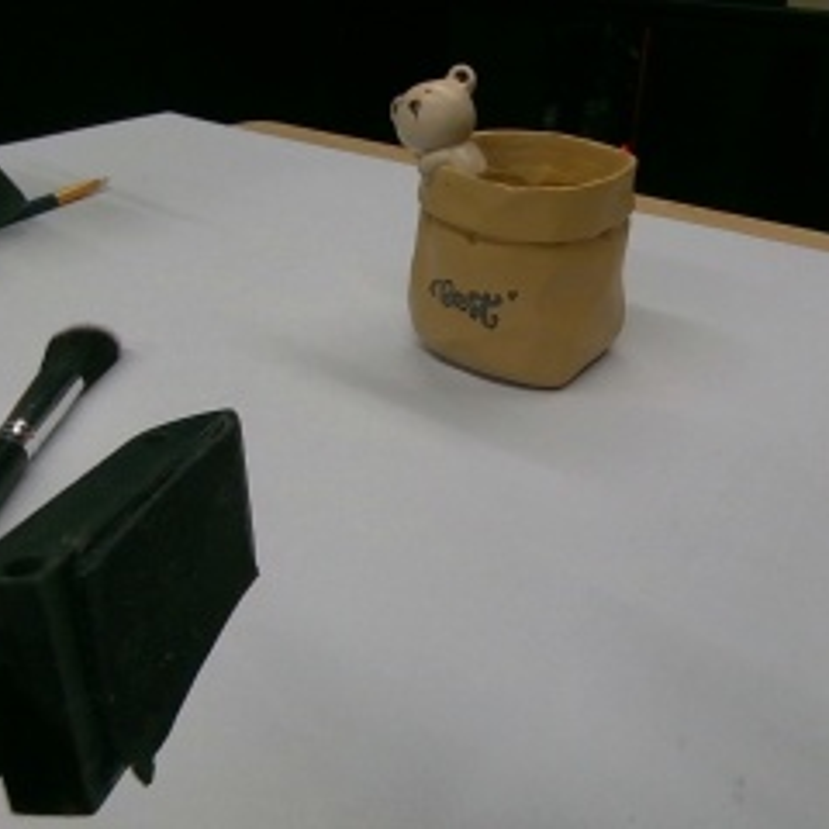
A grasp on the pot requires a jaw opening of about 0.077 m.
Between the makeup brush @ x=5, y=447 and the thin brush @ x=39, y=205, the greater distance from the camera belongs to the thin brush.
